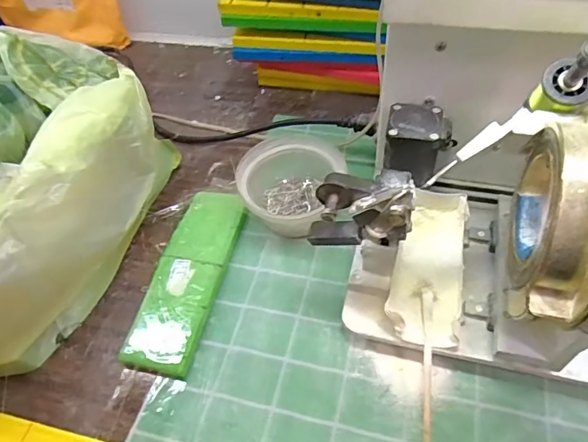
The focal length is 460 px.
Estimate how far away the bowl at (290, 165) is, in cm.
44.2
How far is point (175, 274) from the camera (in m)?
0.404
